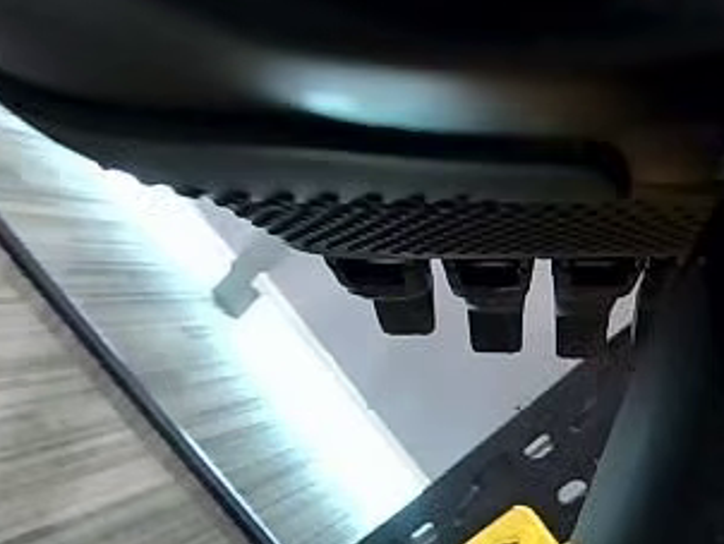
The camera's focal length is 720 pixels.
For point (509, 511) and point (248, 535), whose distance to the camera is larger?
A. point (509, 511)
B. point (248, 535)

B

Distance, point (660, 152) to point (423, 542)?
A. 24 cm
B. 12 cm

A

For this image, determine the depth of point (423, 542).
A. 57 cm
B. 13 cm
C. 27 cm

C

